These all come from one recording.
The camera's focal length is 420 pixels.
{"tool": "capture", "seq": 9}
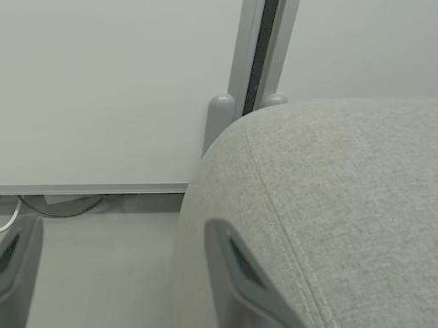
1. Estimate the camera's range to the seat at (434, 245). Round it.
21 cm
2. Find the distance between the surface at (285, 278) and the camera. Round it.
21 cm
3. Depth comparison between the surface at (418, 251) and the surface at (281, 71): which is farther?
The surface at (281, 71)
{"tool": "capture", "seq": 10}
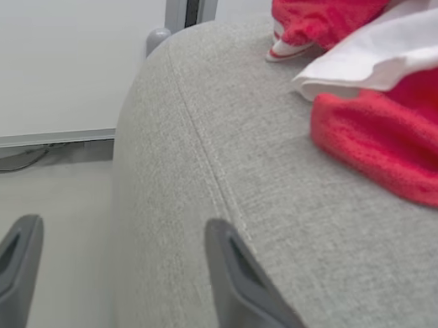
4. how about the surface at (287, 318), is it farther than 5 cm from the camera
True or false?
True
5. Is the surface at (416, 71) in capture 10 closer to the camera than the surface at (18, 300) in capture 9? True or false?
False
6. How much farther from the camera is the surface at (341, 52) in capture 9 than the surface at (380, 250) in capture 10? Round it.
50 cm
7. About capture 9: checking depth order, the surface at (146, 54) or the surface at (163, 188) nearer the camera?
The surface at (146, 54)
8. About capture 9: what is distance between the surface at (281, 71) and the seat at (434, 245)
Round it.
47 cm
